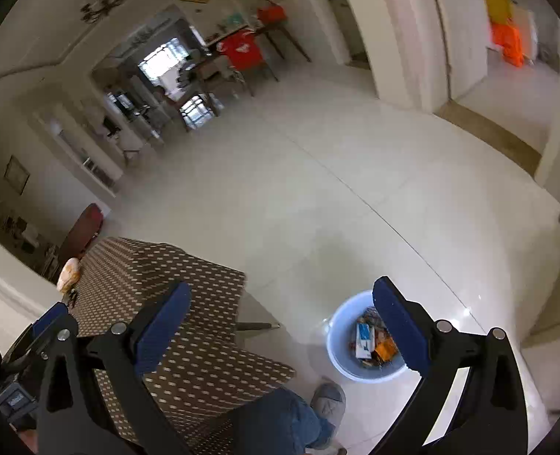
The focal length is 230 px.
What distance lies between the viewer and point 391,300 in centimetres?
9.3

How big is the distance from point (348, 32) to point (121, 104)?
4403 millimetres

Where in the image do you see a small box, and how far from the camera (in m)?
(364, 340), 0.643 m

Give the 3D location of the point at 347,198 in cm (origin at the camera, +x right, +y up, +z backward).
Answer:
(34.4, 14.8, -112.9)

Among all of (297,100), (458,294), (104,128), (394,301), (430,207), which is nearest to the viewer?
(394,301)

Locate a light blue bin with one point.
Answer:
(341,351)

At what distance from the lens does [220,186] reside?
5.531ft

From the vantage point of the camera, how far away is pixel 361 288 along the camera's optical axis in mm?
857

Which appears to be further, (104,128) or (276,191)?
(104,128)

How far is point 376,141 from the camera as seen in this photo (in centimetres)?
125.9

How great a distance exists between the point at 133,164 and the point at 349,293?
4298mm

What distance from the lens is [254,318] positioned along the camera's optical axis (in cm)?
99.0

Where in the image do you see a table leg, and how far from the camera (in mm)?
(256,325), 878 mm

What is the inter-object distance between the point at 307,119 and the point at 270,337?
162.4cm

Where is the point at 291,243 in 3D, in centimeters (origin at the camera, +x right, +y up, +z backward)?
(5.7, -7.8, -113.1)

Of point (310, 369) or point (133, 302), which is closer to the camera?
point (133, 302)

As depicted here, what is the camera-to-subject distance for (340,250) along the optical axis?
3.260ft

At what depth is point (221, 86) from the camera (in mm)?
3414

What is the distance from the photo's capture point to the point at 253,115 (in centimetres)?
224.1

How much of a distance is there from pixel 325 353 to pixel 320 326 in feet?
0.39
